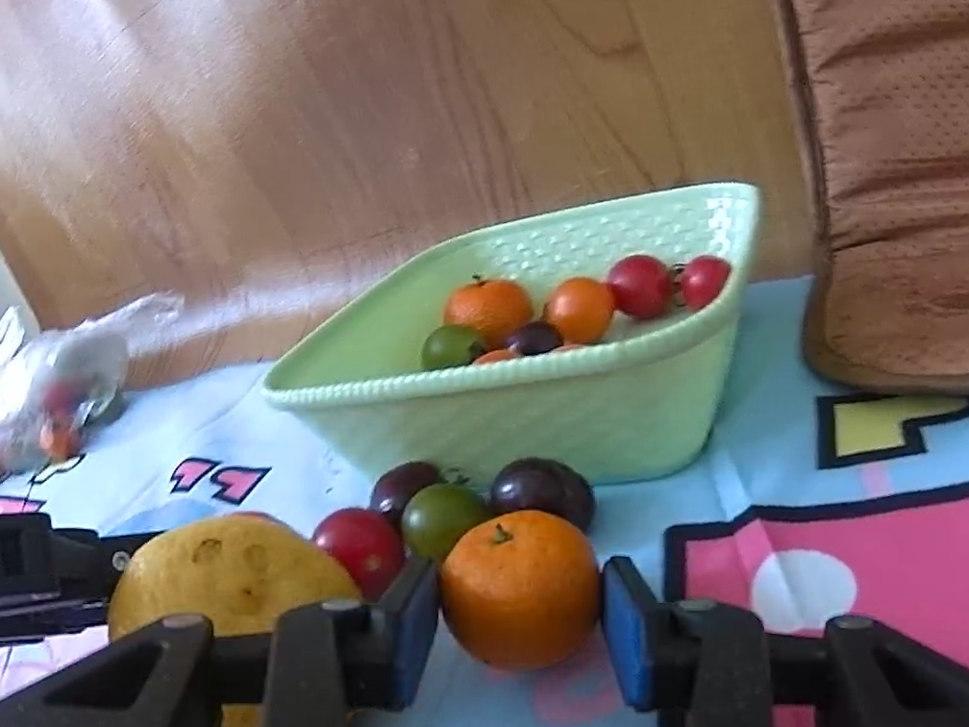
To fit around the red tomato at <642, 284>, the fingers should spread three centimetres.
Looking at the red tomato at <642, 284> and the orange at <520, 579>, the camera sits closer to the orange.
